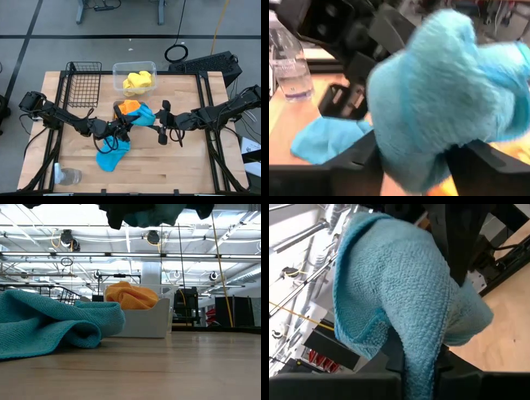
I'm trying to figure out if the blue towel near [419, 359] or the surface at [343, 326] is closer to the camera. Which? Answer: The blue towel near [419, 359].
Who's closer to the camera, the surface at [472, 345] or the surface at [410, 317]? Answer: The surface at [410, 317].
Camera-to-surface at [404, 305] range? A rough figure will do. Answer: Approx. 83 mm.
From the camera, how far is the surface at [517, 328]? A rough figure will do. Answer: Approx. 369 mm.
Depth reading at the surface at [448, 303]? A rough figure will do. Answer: Approx. 83 mm.
